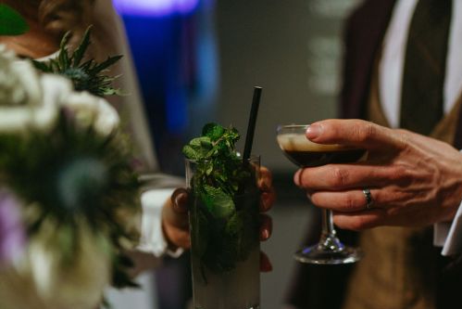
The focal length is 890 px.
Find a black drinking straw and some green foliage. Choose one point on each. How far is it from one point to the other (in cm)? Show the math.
Black drinking straw: pixel (252, 122), depth ≈ 71.0 cm
Green foliage: pixel (222, 199), depth ≈ 70.3 cm
Gap across the image ≈ 6.6 cm
Depth gap = 71.0 - 70.3 = 0.7 cm
Distance = √(gap across the image² + depth gap²) = √(6.6² + 0.7²) = 6.6 cm
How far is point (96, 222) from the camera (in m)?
0.537
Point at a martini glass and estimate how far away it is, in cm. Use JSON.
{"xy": [308, 160], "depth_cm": 80.8}
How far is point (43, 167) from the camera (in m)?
0.521
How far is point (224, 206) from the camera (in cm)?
70.3
